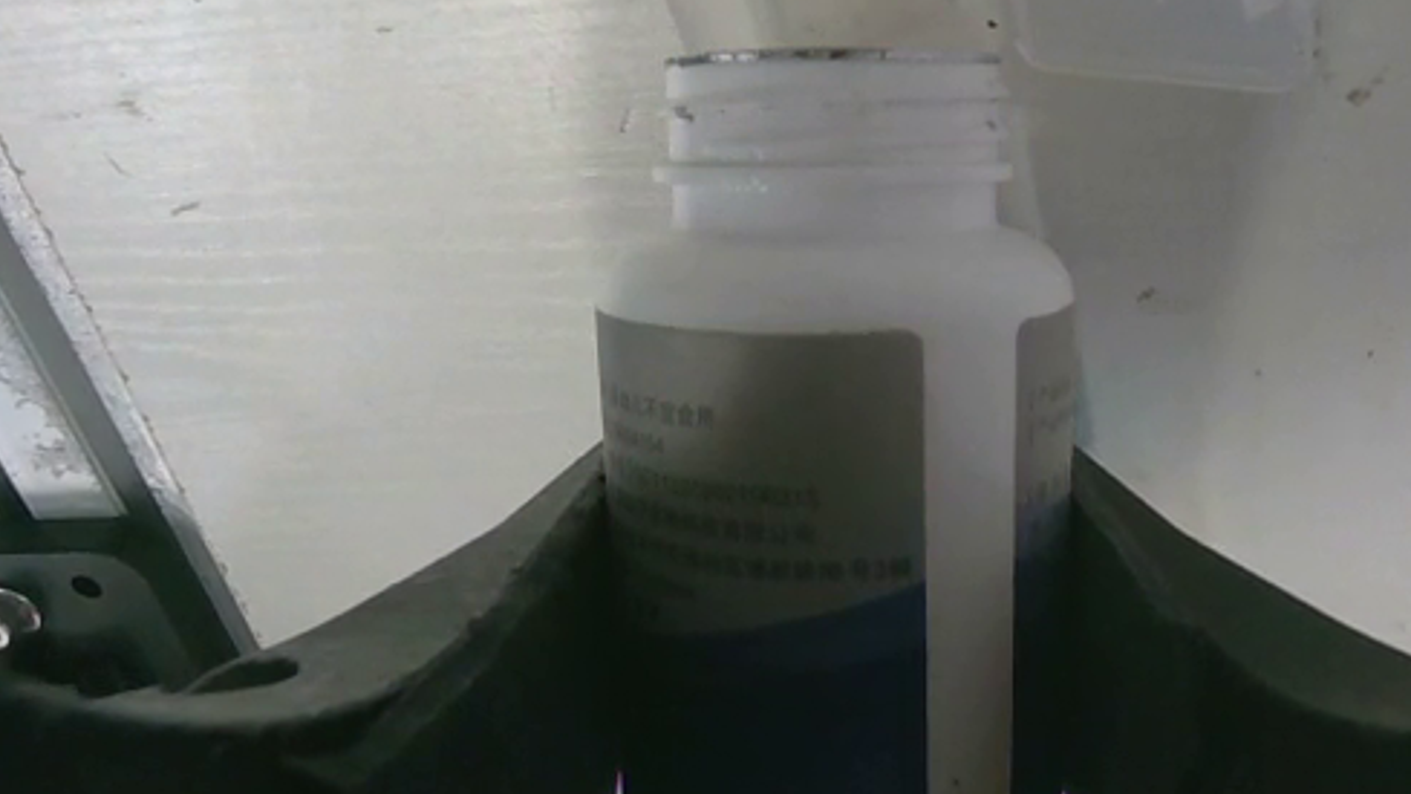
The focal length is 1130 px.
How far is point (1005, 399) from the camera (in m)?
0.104
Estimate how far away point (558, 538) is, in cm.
10.6
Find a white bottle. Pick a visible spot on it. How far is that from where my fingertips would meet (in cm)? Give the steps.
Where the fingertips would meet: pixel (844, 459), depth ≈ 14.9 cm
White bottle: pixel (841, 353), depth ≈ 9.8 cm
Forward = object depth − fingertip depth = 9.8 − 14.9 = -5.1 cm
Right of the fingertips ≈ 0.0 cm
Down from the fingertips ≈ -1.5 cm
Straight-line distance = √(forward² + right² + down²) = √((-5.1)² + 0.0² + (-1.5)²) = 5.3 cm
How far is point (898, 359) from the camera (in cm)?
9.9
